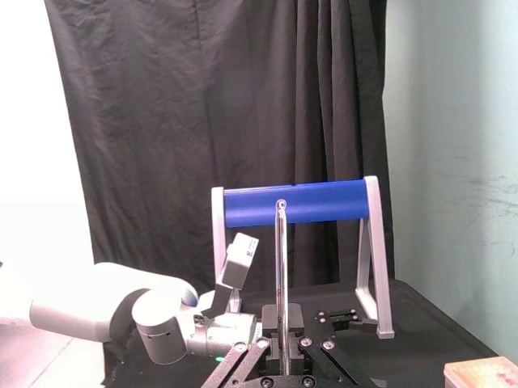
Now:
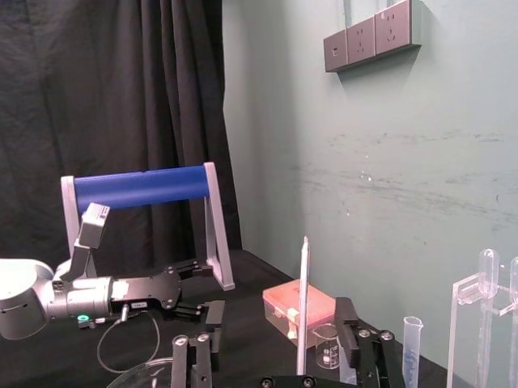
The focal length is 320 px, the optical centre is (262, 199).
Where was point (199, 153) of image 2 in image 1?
[352, 158]
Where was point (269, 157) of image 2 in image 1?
[437, 165]
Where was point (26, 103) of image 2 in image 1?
[191, 112]
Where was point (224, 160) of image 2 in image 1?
[381, 169]
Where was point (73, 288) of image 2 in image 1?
[213, 323]
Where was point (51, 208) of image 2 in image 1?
[205, 207]
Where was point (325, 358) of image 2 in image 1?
out of view
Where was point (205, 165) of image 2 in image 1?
[367, 180]
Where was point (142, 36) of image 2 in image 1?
[296, 36]
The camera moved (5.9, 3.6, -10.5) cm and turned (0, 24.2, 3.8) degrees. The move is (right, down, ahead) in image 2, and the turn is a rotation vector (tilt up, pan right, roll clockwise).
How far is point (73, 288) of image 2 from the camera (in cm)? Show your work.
In image 1: (213, 323)
Lens distortion: small
Corrected for the turn = (213, 323) rotated by (0, -24.2, -3.8) degrees = (66, 353)
Shift in y = 353 - 288 = 65 px
Pixels from centre = 353 - 199 = 154 px
Depth = (focal length × move down - pixels from centre × move ahead) / shift = (320 × 3.6 - 154 × (-10.5)) / 65 = (1152 - (-1617)) / 65 = 2769 / 65 = 42.6 cm
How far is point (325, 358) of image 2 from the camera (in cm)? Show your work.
In image 1: out of view, so can't triangulate
Depth ≈ 44.7 cm
